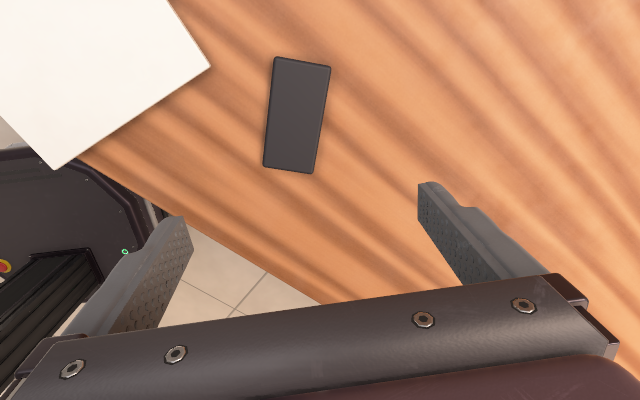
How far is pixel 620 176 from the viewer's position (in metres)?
0.411

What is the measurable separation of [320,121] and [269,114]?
0.055 meters

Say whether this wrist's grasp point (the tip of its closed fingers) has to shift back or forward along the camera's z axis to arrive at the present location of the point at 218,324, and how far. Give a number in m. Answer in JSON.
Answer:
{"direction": "back", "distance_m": 0.089}

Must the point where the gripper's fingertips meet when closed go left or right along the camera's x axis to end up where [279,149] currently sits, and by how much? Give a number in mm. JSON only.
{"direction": "left", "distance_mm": 37}

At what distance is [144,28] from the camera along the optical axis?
324mm

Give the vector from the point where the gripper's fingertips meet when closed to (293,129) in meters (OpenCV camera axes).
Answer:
(-0.021, -0.085, 0.205)

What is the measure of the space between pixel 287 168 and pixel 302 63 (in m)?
0.113

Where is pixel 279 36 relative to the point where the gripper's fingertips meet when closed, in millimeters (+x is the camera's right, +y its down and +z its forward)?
(-33, -172, 174)

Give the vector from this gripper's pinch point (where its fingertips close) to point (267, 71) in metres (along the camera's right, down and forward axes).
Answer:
(-0.047, -0.142, 0.187)

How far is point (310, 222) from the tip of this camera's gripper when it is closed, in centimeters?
26.4

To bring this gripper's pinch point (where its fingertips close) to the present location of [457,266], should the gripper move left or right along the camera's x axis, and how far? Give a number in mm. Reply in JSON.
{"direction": "right", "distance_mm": 58}

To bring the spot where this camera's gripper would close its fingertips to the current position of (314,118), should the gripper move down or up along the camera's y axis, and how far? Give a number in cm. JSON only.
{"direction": "up", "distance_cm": 9.6}

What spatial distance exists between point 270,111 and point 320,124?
5.5 centimetres

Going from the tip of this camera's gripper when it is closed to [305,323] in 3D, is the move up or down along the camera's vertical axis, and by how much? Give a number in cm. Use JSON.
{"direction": "down", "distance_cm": 1.8}

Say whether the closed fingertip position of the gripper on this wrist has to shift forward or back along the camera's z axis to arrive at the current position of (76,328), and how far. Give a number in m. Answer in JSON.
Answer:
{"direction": "back", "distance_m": 0.067}

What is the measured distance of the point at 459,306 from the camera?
7.1 centimetres

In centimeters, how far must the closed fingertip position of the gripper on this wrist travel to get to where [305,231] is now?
27.0

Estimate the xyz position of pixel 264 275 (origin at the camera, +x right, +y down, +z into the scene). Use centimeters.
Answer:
(-22.5, 30.6, 136.8)

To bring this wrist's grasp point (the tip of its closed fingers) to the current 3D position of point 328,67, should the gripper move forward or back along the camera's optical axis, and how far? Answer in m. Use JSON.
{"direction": "forward", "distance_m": 0.180}

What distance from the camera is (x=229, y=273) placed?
1.359m
